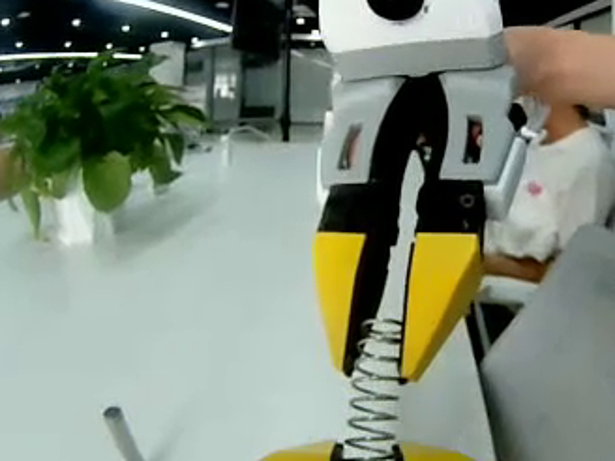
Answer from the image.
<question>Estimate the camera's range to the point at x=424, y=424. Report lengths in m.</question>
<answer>0.250 m.</answer>
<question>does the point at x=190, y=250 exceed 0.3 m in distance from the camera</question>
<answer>Yes.</answer>
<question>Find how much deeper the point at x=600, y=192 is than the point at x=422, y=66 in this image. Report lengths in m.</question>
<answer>0.599 m.</answer>
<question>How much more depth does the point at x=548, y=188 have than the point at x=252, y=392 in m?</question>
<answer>0.561 m.</answer>
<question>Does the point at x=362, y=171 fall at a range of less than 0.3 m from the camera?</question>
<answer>Yes.</answer>
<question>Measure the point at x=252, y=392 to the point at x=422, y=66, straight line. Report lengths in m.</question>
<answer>0.252 m.</answer>
